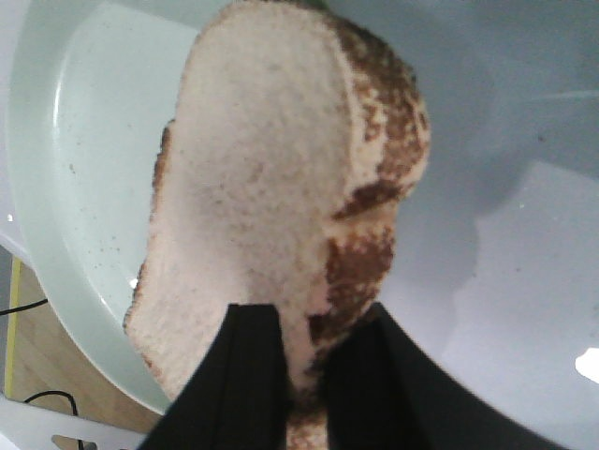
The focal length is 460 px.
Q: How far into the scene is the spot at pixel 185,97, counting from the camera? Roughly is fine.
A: 149 mm
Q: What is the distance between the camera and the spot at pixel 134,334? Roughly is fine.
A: 187 mm
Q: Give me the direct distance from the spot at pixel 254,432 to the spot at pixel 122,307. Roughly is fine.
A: 168 mm
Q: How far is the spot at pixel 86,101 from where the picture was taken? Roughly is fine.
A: 209 mm
